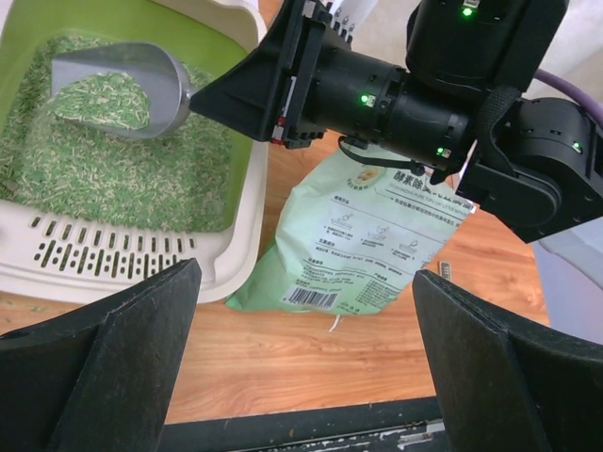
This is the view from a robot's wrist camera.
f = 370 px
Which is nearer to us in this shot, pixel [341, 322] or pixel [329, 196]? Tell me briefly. Going with pixel [329, 196].
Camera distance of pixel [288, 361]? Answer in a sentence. Its depth is about 47.4 cm.
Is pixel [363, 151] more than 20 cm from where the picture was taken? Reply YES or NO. YES
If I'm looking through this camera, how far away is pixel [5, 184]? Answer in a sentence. It's roughly 36.1 cm from the lens.
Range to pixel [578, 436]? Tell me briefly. Roughly 6.2 cm.
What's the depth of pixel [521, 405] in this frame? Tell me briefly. Depth: 7.4 cm.
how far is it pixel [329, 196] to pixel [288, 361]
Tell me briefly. About 22.4 cm apart.
